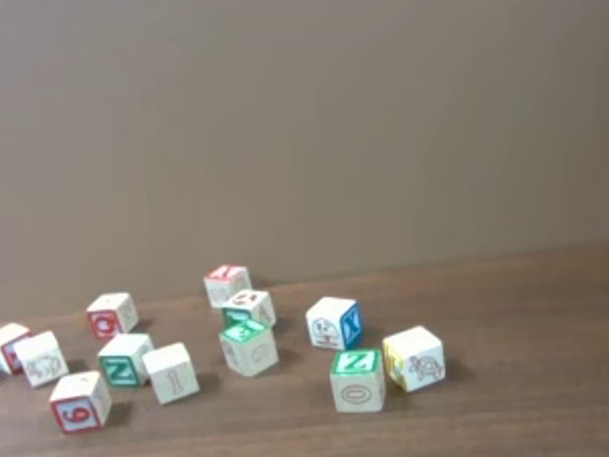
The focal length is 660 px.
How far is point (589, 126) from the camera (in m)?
0.567
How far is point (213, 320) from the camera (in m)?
0.591
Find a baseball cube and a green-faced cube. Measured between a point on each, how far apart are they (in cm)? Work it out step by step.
Baseball cube: pixel (168, 362), depth ≈ 47.2 cm
Green-faced cube: pixel (357, 377), depth ≈ 42.3 cm
Offset in the image plane ≈ 13.5 cm
Depth offset = 47.2 - 42.3 = 4.9 cm
Straight-line distance = sqrt(offset in the image plane^2 + depth offset^2) = sqrt(13.5^2 + 4.9^2) = 14.4 cm
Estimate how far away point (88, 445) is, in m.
0.447
